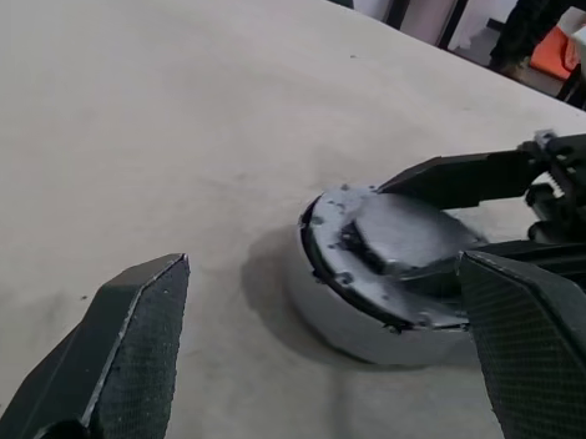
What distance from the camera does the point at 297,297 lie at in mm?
211

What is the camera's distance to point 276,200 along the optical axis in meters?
0.270

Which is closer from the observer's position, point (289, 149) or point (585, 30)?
point (585, 30)

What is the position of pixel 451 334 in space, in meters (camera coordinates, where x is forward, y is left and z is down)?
(0.183, -0.059, 0.043)

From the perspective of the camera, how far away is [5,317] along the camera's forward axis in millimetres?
174

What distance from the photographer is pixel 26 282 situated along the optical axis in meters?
0.188

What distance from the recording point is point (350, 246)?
0.206 meters

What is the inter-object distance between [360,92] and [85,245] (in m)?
0.280

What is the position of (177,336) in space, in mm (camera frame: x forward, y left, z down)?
(96, 23, 23)

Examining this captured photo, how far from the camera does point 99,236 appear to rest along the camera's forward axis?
0.217 m

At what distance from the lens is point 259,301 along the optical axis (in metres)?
0.213

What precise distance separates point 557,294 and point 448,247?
0.143m

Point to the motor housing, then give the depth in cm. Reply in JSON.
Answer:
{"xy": [380, 329], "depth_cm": 18.3}

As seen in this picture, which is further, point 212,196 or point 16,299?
point 212,196

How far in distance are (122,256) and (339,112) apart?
0.221 m

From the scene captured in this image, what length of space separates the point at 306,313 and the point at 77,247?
102 mm

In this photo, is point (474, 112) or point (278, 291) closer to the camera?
point (278, 291)

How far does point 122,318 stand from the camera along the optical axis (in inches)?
2.77
